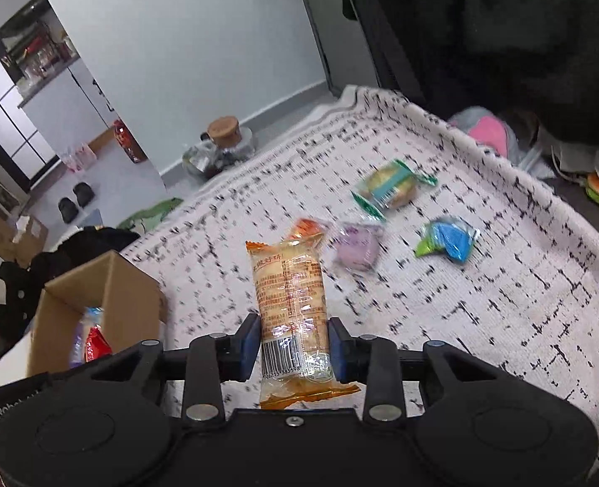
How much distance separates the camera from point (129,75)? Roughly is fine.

Depth: 38 in.

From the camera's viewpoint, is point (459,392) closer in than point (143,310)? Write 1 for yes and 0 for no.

1

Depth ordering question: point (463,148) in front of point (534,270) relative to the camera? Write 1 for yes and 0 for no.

0

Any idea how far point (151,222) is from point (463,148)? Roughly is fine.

About 47 in, straight-line.

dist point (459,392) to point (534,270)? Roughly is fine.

Looks like 9 in.

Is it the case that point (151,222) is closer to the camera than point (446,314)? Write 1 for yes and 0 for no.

0

